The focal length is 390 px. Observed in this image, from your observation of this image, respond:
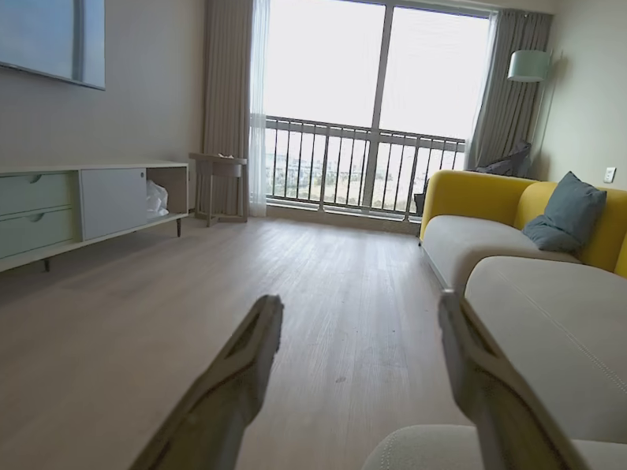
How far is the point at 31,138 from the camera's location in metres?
1.806

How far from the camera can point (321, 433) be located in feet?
3.071

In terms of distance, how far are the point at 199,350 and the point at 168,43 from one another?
225.3 cm

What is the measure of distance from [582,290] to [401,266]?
135.2 cm

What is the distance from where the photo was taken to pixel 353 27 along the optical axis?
321.7 cm

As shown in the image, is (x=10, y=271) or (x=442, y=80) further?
(x=442, y=80)

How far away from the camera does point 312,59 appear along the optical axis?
10.877ft

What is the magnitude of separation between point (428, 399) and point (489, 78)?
9.112 feet

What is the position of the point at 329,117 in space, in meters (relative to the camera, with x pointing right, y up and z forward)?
(0.146, 1.014, 3.386)

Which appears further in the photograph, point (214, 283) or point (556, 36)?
point (556, 36)

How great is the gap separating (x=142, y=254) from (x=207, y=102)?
5.167 feet

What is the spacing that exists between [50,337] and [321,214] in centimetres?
231.3

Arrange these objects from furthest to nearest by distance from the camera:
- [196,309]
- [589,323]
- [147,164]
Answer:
1. [147,164]
2. [196,309]
3. [589,323]

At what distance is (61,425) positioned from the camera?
3.038 feet

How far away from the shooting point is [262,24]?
124.50 inches

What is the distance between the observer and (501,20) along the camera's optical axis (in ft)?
9.486

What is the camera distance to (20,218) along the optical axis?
1464 mm

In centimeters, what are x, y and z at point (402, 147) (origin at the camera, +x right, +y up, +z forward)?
(77.9, 75.9, 332.9)

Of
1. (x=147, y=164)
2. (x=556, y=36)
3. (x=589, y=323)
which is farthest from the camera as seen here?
(x=556, y=36)

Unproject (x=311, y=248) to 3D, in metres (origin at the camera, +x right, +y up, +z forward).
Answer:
(-0.008, -0.090, 2.574)

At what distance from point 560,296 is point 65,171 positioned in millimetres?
1771

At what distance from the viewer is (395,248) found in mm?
2684

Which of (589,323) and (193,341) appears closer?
(589,323)
